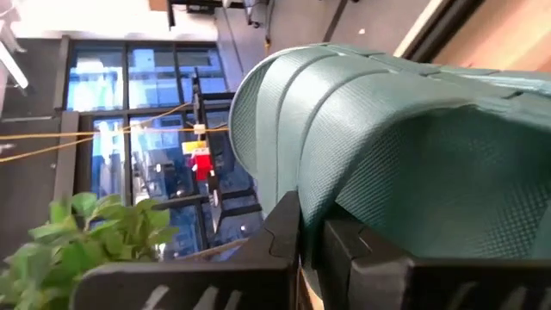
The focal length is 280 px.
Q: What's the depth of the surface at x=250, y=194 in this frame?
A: ~3.68 metres
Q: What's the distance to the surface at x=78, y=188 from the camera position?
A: ~3.52 metres
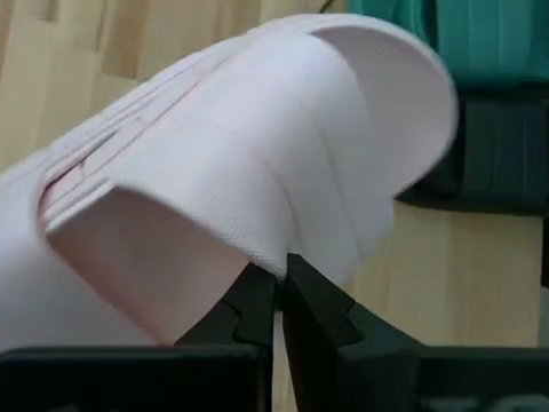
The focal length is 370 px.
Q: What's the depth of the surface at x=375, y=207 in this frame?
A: ~0.16 metres
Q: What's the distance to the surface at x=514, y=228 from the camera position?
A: ~0.36 metres
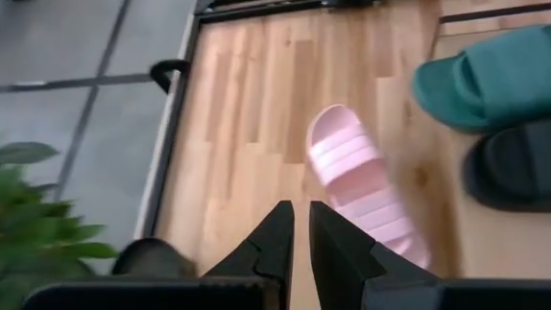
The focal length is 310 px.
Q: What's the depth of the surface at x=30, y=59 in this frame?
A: ~2.58 metres
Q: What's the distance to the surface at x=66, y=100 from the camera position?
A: ~2.24 metres
